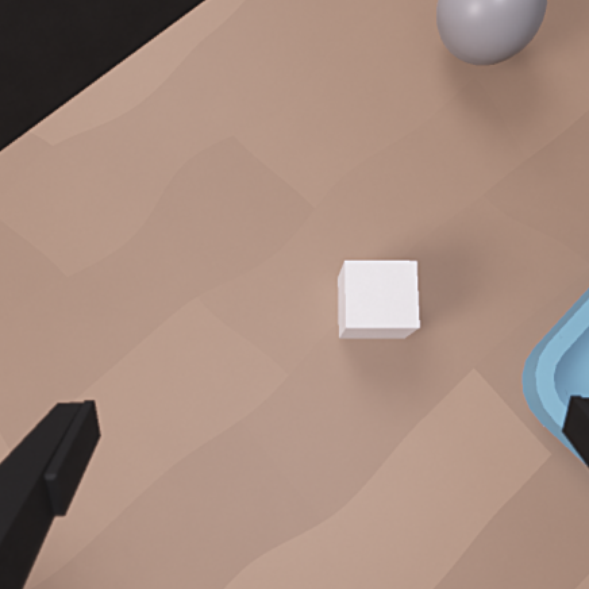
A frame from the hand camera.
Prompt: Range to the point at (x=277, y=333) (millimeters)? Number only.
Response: 228

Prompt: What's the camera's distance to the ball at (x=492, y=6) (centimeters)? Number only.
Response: 22.1

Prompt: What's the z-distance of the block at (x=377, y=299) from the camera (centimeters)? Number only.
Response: 20.7

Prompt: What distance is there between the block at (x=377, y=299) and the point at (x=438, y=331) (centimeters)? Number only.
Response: 3.8

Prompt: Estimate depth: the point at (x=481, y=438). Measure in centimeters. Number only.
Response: 22.0

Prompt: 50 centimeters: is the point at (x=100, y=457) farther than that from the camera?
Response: no

